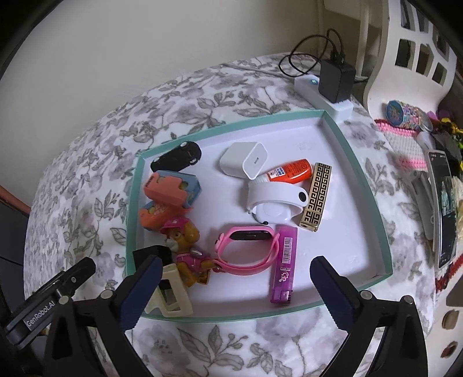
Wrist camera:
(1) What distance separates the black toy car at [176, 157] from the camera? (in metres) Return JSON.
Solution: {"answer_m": 0.228}
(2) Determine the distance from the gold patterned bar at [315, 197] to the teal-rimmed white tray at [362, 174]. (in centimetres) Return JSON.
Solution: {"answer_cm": 6.7}
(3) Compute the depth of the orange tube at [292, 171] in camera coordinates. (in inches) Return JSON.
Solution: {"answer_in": 7.4}
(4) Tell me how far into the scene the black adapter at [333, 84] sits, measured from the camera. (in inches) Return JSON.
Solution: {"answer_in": 7.3}
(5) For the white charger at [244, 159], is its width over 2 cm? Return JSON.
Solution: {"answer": true}
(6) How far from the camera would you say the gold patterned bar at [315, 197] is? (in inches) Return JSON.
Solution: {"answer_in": 7.0}
